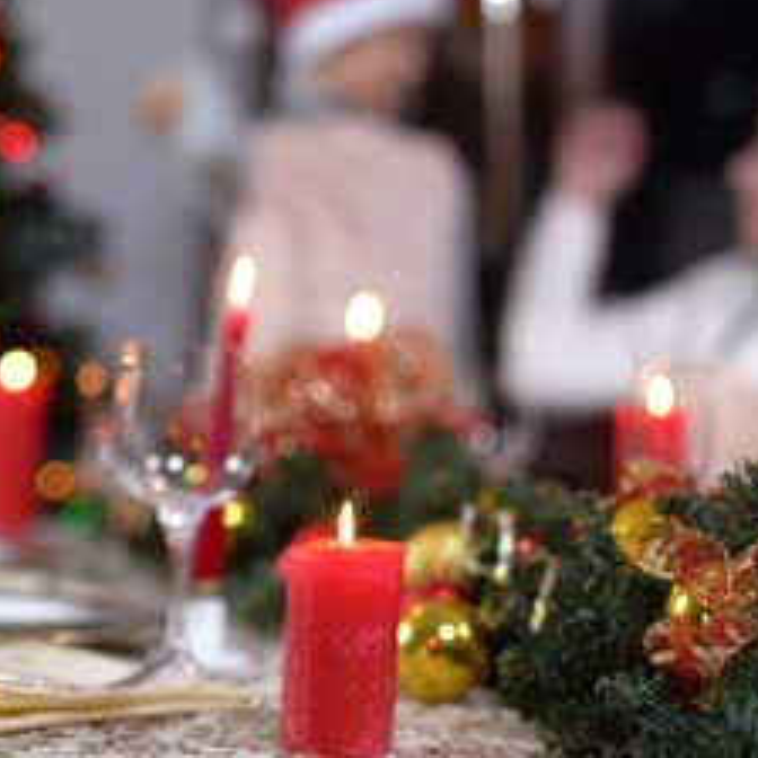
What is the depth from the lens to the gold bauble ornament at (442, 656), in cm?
196.7
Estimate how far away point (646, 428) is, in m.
2.209
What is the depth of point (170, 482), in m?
2.058
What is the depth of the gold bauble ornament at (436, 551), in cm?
204.1
